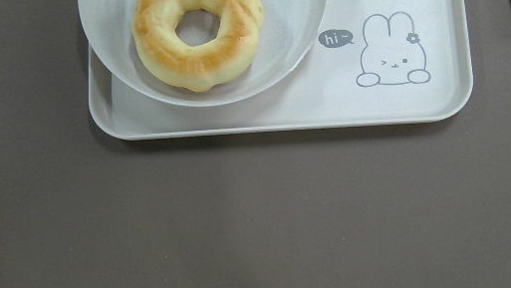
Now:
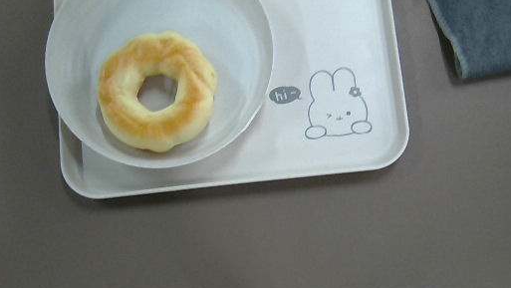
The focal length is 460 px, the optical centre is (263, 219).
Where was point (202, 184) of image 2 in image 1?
[242, 129]
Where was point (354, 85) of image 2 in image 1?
[412, 31]
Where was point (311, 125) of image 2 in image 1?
[363, 71]
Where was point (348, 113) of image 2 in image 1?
[404, 60]
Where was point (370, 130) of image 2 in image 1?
[428, 79]
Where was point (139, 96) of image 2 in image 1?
[178, 31]
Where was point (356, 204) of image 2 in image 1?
[409, 160]
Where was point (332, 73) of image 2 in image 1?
[388, 17]
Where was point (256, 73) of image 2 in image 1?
[306, 12]
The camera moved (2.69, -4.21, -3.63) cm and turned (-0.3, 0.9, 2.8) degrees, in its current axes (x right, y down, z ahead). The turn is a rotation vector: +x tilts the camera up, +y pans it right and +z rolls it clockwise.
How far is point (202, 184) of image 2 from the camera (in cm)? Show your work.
Same point in image 1: (242, 129)
Lens distortion: small
With the camera's turn undone = (242, 129) rotated by (0.3, -0.9, -2.8) degrees = (230, 128)
Parallax in y = 128 - 184 = -56 px
Pixels from centre = 128 - 219 = -91 px
Depth = (focal length * move down - pixels from centre * move ahead) / parallax = (460 * (-4.21) - (-91) * (-3.63)) / (-56) = (-1936.6 - 330.33) / (-56) = -2266.93 / (-56) = 40.5 cm
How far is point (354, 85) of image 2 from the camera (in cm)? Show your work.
Same point in image 1: (412, 31)
Lens distortion: small
With the camera's turn undone = (412, 31) rotated by (0.3, -0.9, -2.8) degrees = (395, 22)
Parallax in y = 22 - 85 = -63 px
Pixels from centre = 22 - 219 = -197 px
Depth = (focal length * move down - pixels from centre * move ahead) / parallax = (460 * (-4.21) - (-197) * (-3.63)) / (-63) = (-1936.6 - 715.11) / (-63) = -2651.71 / (-63) = 42.1 cm
